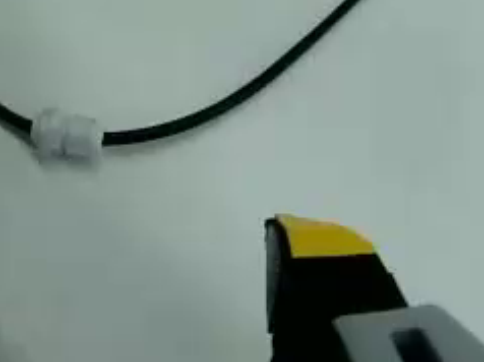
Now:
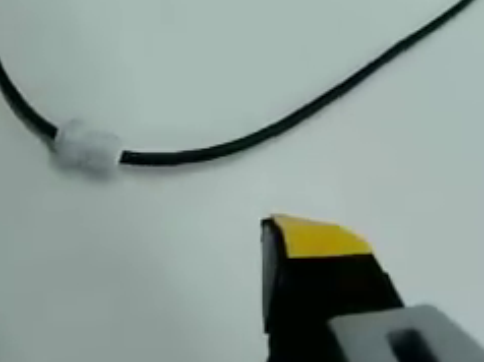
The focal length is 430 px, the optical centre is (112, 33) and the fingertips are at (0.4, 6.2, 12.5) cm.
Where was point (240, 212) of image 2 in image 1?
[225, 179]
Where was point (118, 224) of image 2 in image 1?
[108, 210]
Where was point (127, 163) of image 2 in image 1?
[109, 145]
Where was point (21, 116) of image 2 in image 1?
out of view
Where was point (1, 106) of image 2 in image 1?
out of view
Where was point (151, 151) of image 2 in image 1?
[130, 128]
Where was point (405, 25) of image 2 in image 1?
out of view
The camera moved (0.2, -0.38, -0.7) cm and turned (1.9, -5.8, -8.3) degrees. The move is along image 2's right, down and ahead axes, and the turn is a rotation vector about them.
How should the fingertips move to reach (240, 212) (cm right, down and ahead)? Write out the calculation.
Match in image 1: (225, 179)
Lens distortion: too large to triangulate
Depth by eye ≈ 18.3 cm
Right of the camera ≈ 6.0 cm
Down from the camera ≈ 8.4 cm
From the fingertips = (right, down, depth) - fingertips = (6.0, 8.4, 18.3) - (0.4, 6.2, 12.5) = (5.6, 2.2, 5.8) cm
Between the fingers? no
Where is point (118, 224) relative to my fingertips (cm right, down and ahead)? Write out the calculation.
Match in image 1: (108, 210)
Lens distortion: too large to triangulate
Depth by eye ≈ 18.6 cm
Right of the camera ≈ 0.3 cm
Down from the camera ≈ 8.9 cm
From the fingertips = (right, down, depth) - fingertips = (0.3, 8.9, 18.6) - (0.4, 6.2, 12.5) = (-0.1, 2.7, 6.1) cm
Between the fingers? no
